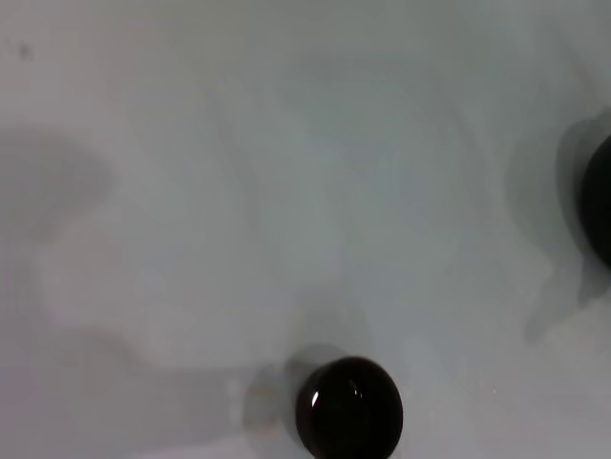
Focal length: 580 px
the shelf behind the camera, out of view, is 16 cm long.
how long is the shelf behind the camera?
the shelf is 16 cm long.
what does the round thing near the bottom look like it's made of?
maybe glazed ceramic or shiny plastic
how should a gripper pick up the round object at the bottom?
gently, with a light grip on its sides
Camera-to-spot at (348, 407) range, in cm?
Approximately 29.2 cm
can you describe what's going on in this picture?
it's a slightly blurry view of a pale grey surface with soft shadows across it. a dark, glossy round object sits near the bottom, and part of another dark object shows at the right edge.
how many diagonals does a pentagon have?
a pentagon has five diagonals.
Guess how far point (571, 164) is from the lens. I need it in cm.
Approximately 43.0 cm
